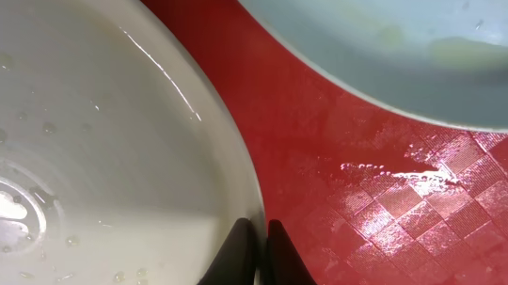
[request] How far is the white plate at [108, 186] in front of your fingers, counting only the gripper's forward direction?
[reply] About 0.009 m.
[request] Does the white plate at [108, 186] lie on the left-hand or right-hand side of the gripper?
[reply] Left.
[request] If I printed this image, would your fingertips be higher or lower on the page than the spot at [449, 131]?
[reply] Lower.
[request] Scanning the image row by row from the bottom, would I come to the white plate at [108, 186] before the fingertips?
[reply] No.
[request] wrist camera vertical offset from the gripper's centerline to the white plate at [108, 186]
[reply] Up 0.011 m.
